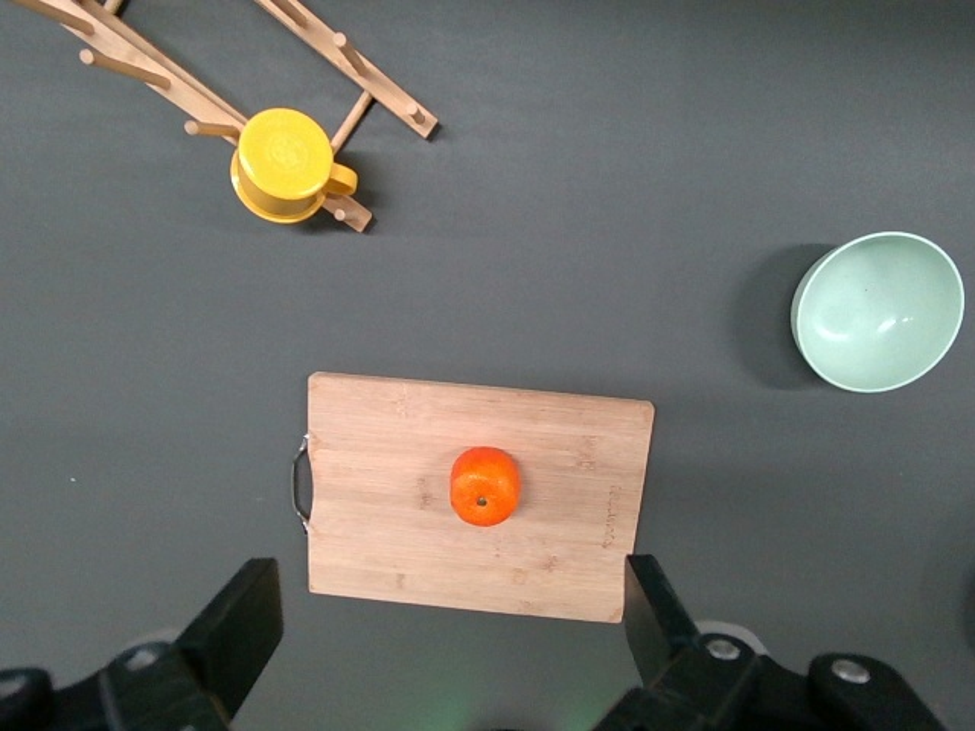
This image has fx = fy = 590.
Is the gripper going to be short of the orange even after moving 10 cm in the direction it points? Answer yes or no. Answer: yes
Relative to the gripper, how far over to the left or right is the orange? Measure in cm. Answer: Looks like 0.4 cm to the right.
